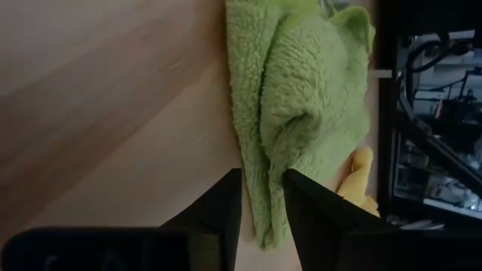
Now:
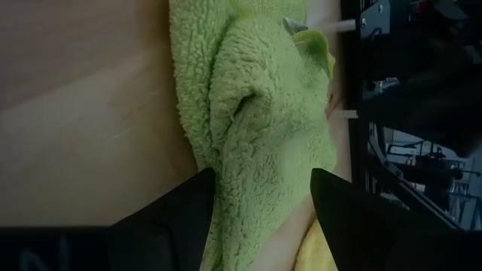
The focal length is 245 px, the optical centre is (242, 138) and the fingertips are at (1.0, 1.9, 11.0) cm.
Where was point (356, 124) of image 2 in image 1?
[388, 82]
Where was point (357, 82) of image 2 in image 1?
[393, 40]
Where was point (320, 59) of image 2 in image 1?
[360, 32]
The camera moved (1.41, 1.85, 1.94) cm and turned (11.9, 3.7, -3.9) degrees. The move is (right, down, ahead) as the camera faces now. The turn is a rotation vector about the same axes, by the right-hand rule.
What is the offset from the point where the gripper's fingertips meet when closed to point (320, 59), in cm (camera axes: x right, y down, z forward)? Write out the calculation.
Match in image 1: (360, 32)
Lens distortion: small
Corrected for the turn = (360, 32) rotated by (-11.9, -3.7, 3.9) degrees = (339, 97)
Disparity in y = 97 − 59 = 38 px
Pixels from centre = 97 − 138 = -41 px
Depth = (focal length × move down − pixels from centre × move ahead) ÷ disparity = (245 × 1.85 − (-41) × 1.94) ÷ 38 = (453.25 − (-79.54)) ÷ 38 = 532.79 ÷ 38 = 14.0 cm
Right of the camera = (x − centre x) × depth ÷ focal length = (320 − 242) × 14.0 ÷ 245 = 4.5 cm
Down from the camera = (y − centre y) × depth ÷ focal length = (59 − 138) × 14.0 ÷ 245 = -4.5 cm
Offset = (right, down, depth) − fingertips = (4.5, -4.5, 14.0) − (1.0, 1.9, 11.0) = (3.5, -6.4, 3.0) cm
Between the fingers? no
